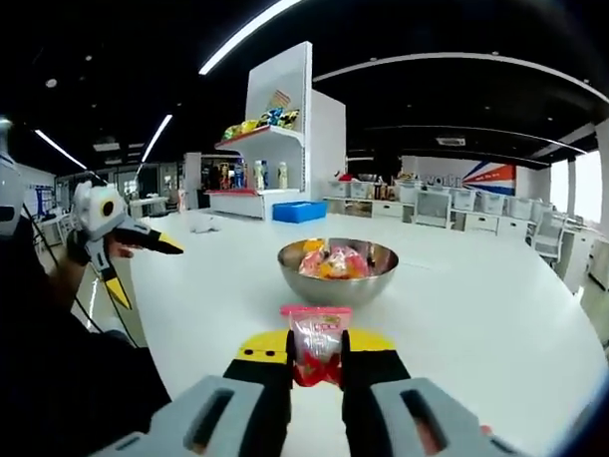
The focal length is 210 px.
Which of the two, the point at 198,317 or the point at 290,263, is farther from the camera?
the point at 290,263

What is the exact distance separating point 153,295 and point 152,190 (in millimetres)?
7412

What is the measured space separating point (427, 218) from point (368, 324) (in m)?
2.24

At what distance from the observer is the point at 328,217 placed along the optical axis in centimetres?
126.0

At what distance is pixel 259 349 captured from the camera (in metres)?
0.08

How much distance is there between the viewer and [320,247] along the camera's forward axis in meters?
0.43

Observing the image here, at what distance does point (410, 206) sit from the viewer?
7.266ft

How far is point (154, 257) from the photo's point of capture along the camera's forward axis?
548 millimetres

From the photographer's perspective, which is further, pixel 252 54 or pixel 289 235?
pixel 252 54

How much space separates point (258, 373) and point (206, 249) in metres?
0.66

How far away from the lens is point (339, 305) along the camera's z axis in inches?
10.87

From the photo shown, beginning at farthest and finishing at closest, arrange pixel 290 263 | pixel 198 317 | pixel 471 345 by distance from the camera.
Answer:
pixel 290 263, pixel 198 317, pixel 471 345

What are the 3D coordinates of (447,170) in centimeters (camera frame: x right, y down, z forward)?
(546.5, -226.2, 652.2)

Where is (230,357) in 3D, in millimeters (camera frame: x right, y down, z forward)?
(-95, 164, 219)

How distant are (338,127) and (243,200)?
2932 mm

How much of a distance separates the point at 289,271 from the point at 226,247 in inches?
17.76

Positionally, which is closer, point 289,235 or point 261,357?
point 261,357

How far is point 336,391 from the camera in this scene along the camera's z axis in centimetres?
17.1

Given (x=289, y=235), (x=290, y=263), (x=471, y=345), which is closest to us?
(x=471, y=345)

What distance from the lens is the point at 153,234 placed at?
11.01 inches

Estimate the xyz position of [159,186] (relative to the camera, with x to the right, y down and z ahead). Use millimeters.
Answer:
(-4989, -1448, 5890)

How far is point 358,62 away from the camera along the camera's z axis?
2.20 meters

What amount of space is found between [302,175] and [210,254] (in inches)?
35.44
